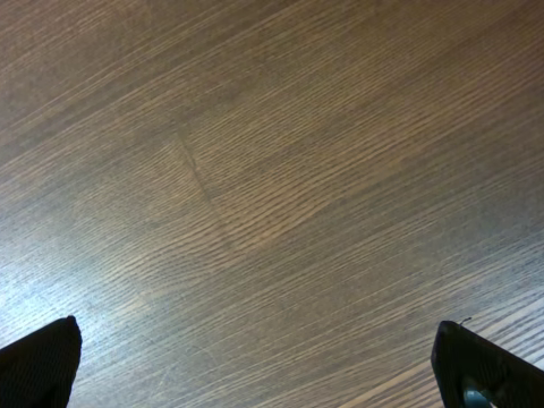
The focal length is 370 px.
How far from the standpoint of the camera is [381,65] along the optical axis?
0.261 m

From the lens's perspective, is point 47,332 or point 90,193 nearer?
point 47,332

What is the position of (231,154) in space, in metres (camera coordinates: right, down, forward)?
(-0.029, -0.035, 0.263)

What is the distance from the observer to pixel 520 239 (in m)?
0.250

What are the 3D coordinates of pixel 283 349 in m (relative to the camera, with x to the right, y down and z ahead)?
(0.008, 0.100, 0.252)

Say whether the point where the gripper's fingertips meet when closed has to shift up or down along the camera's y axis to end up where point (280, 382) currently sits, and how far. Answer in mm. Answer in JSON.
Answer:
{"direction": "down", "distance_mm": 87}

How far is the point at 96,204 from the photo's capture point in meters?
0.266

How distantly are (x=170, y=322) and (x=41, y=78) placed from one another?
21.0 cm

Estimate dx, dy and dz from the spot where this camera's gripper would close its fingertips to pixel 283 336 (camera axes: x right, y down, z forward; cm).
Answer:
(1.2, 5.6, 15.8)

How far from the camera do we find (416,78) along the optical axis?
0.851 ft

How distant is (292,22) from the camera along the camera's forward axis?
0.267 m

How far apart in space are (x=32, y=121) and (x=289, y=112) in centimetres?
19.7

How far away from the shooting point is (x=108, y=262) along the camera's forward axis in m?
0.262

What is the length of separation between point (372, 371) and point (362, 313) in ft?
0.127

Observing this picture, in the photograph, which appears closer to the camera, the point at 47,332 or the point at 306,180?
the point at 47,332

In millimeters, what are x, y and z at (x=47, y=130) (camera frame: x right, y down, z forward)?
(-172, -56, 271)

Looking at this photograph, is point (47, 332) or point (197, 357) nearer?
point (47, 332)

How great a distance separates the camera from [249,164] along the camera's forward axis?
262mm

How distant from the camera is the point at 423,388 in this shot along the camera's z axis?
9.70 inches

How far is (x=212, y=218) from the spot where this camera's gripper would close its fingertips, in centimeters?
17.2

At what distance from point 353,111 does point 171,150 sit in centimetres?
13.3

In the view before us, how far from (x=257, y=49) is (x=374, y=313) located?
0.203 m

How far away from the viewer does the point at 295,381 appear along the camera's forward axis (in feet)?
0.822

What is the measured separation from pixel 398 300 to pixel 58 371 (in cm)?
21.7

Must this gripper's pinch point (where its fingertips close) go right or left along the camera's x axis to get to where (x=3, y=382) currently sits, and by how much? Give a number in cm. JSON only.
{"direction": "left", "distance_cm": 4.5}
